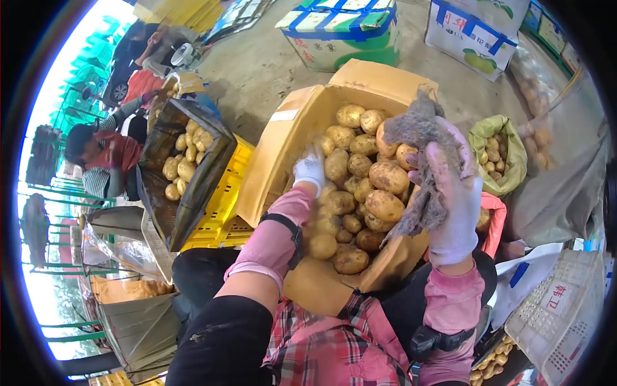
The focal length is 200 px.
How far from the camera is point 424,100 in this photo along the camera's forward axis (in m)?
0.156

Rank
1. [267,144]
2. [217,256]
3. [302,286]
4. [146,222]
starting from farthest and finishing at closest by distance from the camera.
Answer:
1. [146,222]
2. [267,144]
3. [302,286]
4. [217,256]

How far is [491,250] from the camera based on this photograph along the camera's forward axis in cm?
38.4

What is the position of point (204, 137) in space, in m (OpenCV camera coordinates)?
(-0.455, -0.285, 0.669)

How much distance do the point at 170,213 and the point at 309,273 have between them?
1.951 ft

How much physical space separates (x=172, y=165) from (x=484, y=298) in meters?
1.111

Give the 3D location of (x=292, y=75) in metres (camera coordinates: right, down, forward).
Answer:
(-0.143, -0.747, 0.922)

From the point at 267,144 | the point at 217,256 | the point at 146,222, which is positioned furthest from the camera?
the point at 146,222

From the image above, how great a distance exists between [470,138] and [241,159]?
704 millimetres

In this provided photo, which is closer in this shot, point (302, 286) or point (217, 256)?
point (217, 256)

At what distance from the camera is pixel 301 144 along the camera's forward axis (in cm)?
55.0

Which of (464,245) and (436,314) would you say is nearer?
(464,245)

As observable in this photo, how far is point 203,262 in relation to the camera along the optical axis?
0.391 meters

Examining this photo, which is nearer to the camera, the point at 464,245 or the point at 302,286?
the point at 464,245

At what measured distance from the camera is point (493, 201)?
0.394 m

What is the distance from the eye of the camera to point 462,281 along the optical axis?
0.172 m

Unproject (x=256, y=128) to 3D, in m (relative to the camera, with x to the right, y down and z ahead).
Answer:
(-0.319, -0.420, 0.944)

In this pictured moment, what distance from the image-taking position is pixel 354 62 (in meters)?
0.458

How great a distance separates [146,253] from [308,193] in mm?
1160

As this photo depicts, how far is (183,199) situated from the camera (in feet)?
1.497

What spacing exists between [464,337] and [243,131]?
1.191 metres

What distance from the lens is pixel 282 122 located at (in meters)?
0.504

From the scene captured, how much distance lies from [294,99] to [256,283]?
510 millimetres
